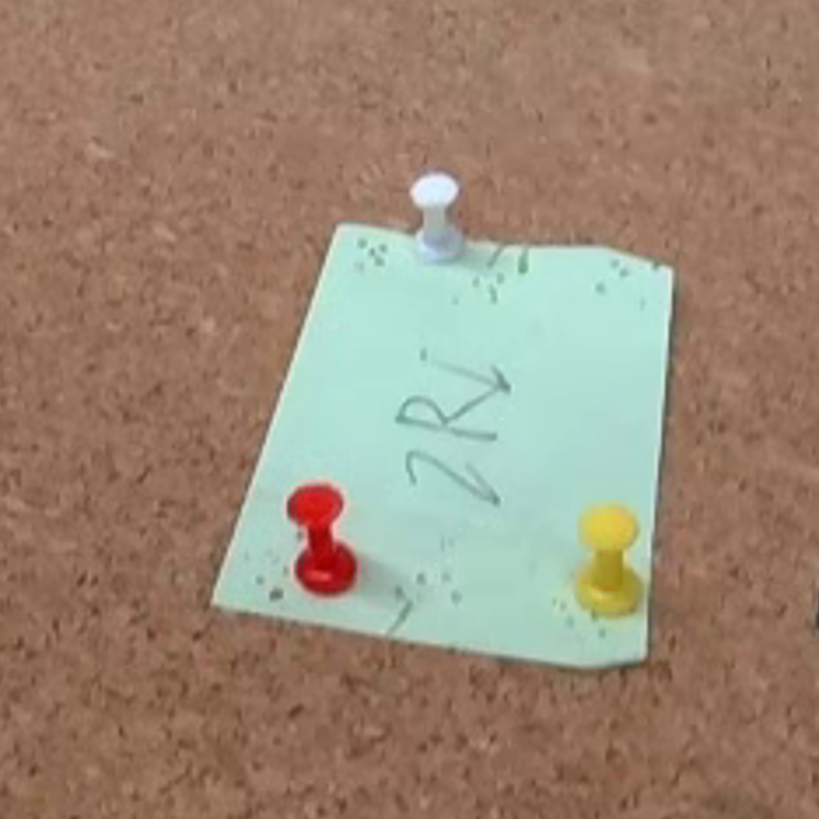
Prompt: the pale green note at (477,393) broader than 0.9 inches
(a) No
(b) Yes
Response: b

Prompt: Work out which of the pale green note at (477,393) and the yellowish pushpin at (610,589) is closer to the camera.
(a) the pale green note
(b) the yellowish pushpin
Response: b

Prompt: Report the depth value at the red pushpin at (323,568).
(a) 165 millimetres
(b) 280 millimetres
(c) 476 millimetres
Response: a

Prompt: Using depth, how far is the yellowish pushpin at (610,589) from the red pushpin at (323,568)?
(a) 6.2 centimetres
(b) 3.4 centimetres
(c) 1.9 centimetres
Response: b

